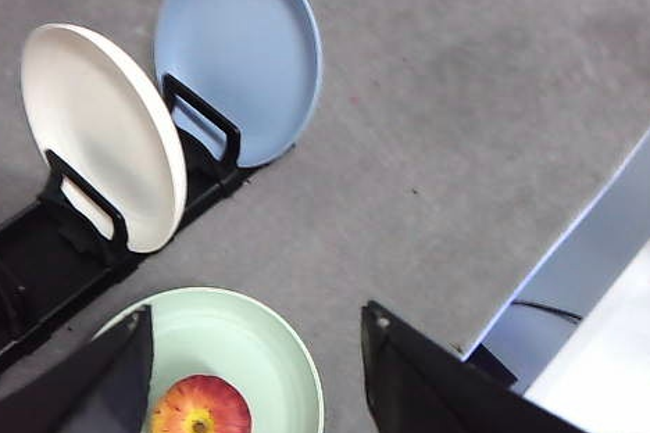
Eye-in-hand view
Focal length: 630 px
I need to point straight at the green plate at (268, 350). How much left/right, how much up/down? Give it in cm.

right 0.9 and down 23.1

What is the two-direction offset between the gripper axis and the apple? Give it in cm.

left 3.8 and down 22.4

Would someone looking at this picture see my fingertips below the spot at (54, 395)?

no

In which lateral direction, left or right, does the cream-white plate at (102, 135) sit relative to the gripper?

left

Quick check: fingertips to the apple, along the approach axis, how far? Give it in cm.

23.3

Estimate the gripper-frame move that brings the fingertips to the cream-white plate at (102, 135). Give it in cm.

left 13.6, down 6.9 and forward 41.9

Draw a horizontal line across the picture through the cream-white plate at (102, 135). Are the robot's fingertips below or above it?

below

